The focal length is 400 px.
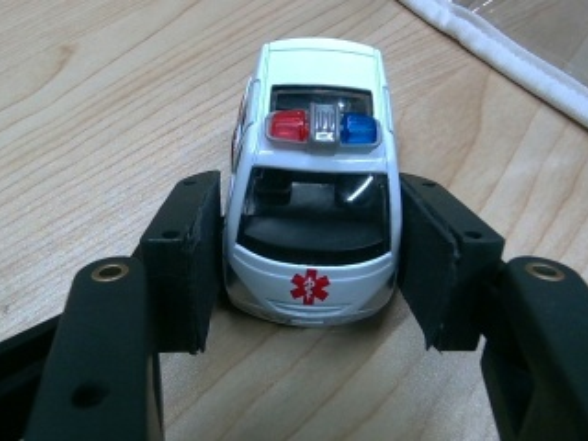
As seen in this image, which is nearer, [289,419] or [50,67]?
[289,419]

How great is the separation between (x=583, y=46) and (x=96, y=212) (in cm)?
18.0

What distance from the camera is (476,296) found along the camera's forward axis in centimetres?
7.5

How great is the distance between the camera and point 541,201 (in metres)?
0.12

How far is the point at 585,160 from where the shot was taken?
0.13 meters

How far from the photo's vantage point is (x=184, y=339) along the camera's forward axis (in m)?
0.08

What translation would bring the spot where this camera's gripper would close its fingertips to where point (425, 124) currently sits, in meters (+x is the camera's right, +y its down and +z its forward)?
(0.041, -0.027, 0.024)

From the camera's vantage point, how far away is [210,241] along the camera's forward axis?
0.279 feet

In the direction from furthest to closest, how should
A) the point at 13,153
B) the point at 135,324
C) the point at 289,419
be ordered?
1. the point at 13,153
2. the point at 289,419
3. the point at 135,324

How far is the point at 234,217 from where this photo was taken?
0.09m

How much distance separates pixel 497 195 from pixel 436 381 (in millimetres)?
58

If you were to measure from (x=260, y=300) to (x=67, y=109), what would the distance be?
0.10 meters

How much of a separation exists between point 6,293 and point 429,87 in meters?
0.14

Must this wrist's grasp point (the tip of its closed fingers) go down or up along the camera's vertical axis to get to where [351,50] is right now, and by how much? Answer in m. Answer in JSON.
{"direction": "up", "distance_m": 0.037}

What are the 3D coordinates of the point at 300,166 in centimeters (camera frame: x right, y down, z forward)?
(0.1, -1.1, 8.5)

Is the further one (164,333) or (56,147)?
(56,147)

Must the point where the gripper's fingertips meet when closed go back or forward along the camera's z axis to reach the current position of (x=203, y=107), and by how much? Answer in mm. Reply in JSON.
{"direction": "forward", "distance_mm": 22}

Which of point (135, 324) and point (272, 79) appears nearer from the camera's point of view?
point (135, 324)

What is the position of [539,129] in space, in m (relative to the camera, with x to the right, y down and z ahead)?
(0.081, -0.030, 0.133)

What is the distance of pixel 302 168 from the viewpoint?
0.08 metres

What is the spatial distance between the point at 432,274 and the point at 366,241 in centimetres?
1.5

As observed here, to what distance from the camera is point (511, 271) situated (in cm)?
7.0

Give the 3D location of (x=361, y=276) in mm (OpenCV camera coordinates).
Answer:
(14, 12, 85)

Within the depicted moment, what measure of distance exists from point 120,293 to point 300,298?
3.6 centimetres

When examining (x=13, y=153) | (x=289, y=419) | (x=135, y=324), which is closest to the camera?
(x=135, y=324)

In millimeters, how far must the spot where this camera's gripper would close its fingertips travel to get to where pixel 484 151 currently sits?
64

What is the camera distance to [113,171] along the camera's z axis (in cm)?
11.8
